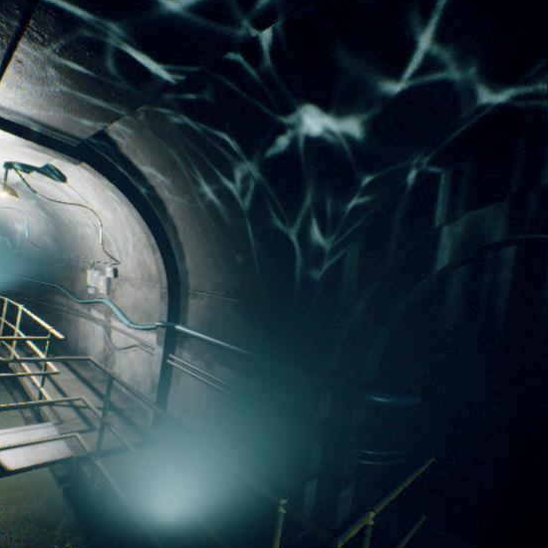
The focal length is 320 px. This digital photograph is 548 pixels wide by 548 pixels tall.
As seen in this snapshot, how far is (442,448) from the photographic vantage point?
9.17 ft

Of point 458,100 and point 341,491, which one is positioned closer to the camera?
point 458,100

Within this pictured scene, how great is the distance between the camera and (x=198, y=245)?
4.45 m

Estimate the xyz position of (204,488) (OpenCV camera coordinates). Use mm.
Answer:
(-818, 2527, 3612)

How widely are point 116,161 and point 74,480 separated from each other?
4410mm

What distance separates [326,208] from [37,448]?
452cm

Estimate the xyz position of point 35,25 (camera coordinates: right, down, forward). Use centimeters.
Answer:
(-144, -150, 198)

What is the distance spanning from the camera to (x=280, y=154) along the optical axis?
2.71 metres

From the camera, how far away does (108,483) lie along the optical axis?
3.41 m

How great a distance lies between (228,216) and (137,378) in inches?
156

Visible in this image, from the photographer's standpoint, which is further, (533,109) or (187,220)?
(187,220)

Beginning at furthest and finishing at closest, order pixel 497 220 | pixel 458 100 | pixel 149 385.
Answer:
pixel 149 385 > pixel 497 220 > pixel 458 100

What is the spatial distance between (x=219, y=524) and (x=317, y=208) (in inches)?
128

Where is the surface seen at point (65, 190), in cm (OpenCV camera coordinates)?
(-398, -157, 610)

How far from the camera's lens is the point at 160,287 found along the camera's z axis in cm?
511

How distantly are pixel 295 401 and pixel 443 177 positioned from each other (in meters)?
2.56

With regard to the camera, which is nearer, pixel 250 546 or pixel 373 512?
pixel 373 512

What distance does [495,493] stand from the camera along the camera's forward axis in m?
2.51

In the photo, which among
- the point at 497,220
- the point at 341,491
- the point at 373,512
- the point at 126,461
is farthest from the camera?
the point at 126,461

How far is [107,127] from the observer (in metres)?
3.22

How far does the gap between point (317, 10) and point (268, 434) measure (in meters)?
3.77

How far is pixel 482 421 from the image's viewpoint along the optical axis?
264 cm

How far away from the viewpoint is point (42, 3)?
5.94 feet
